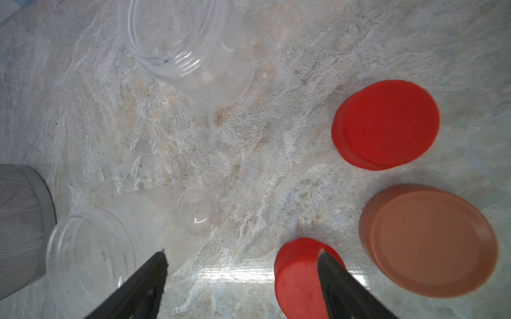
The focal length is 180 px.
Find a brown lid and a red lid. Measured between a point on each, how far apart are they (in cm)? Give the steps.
Brown lid: at (428, 238), depth ≈ 14.2 cm
Red lid: at (386, 125), depth ≈ 14.2 cm
Difference in the image plane ≈ 9.0 cm
Depth difference = 14.2 - 14.2 = 0.0 cm
Total distance = sqrt(difference in the image plane^2 + depth difference^2) = sqrt(9.0^2 + 0.0^2) = 9.0 cm
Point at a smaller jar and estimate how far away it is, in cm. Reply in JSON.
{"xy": [205, 27], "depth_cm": 11.7}
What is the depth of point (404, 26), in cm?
16.3
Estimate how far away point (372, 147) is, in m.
0.145
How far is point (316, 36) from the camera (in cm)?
18.6
